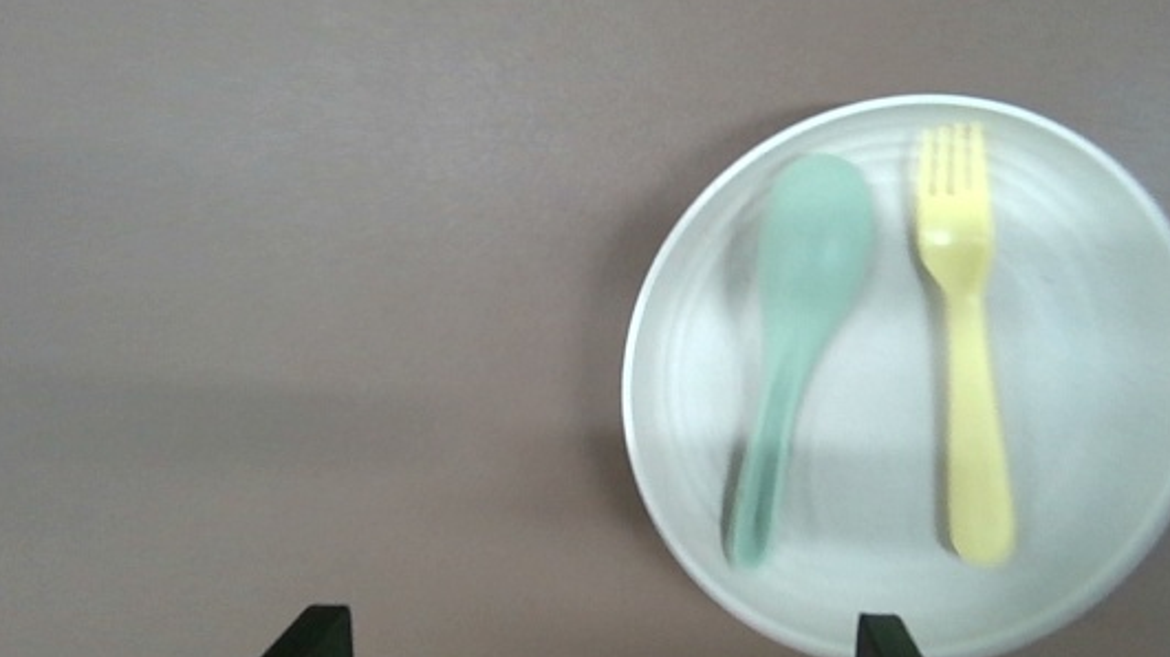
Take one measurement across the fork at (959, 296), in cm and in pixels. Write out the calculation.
Real size ≈ 16.2 cm
Edge pixels: (947, 127), (979, 562)
Size in pixels = √((979 − 947)² + (562 − 127)²) = 436 px
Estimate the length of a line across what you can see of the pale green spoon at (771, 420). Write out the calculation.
Real size ≈ 15.3 cm
Edge pixels: (735, 565), (837, 157)
Size in pixels = √((837 − 735)² + (565 − 157)²) = 421 px
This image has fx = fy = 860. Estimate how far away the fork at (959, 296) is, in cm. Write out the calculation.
Distance from the camera = focal length × real size / size in pixels = 860 × 16.2 / 436 = 32.0 cm
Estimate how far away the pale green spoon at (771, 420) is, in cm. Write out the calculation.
Distance from the camera = focal length × real size / size in pixels = 860 × 15.3 / 421 = 31.3 cm
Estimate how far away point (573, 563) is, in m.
0.33
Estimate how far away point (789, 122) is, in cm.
30.4
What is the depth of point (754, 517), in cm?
32.0
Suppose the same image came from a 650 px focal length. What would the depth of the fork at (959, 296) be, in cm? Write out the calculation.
Distance from the camera = focal length × real size / size in pixels = 650 × 16.2 / 436 = 24.2 cm
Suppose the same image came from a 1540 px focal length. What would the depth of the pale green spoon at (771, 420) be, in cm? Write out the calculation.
Distance from the camera = focal length × real size / size in pixels = 1540 × 15.3 / 421 = 56.0 cm
